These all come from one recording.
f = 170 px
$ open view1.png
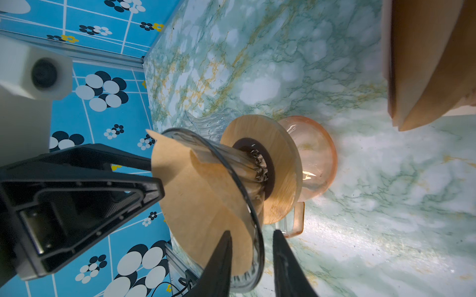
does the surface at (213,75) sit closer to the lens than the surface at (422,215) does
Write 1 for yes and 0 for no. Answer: 0
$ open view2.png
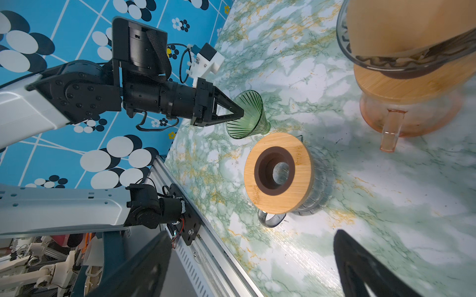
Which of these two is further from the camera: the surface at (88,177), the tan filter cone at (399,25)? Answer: the surface at (88,177)
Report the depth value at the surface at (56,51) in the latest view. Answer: roughly 44.6 cm
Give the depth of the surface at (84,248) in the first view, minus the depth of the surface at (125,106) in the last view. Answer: -16.2 cm
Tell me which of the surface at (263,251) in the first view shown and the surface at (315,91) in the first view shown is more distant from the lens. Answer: the surface at (315,91) in the first view shown
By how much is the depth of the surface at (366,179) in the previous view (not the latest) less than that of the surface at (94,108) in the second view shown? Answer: 5.4 cm
